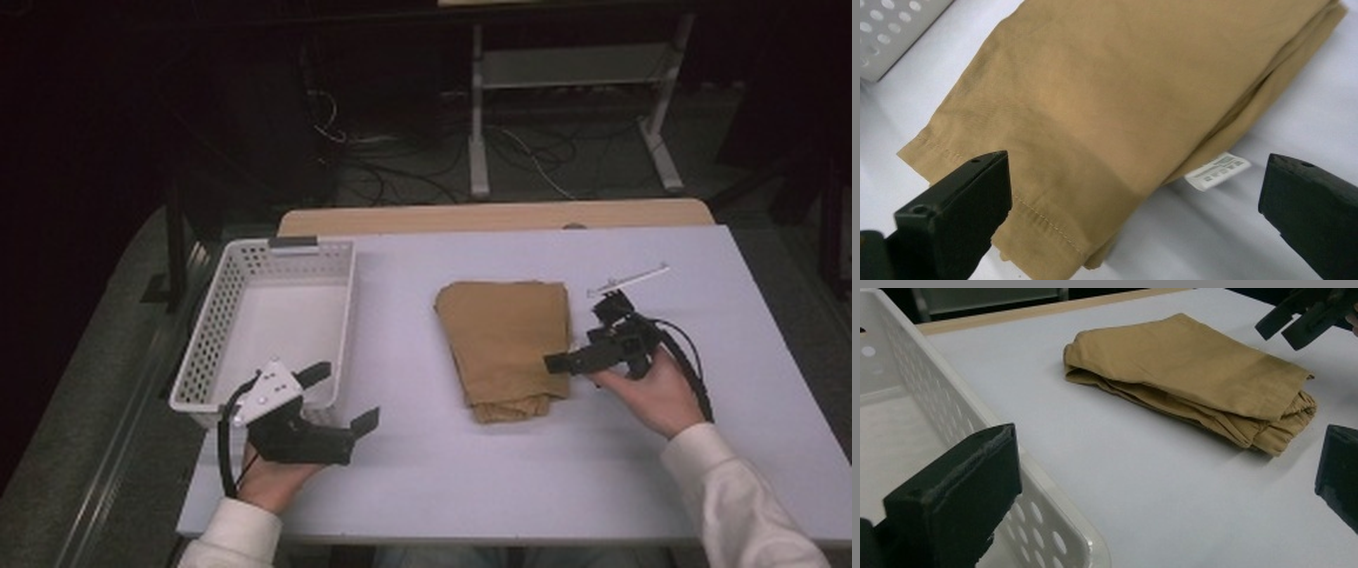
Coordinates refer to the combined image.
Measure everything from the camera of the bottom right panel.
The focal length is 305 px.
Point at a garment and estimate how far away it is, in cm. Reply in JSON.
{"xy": [1194, 378], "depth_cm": 29.2}
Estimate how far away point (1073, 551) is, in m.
0.099
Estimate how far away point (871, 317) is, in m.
0.244
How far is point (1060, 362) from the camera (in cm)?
34.2
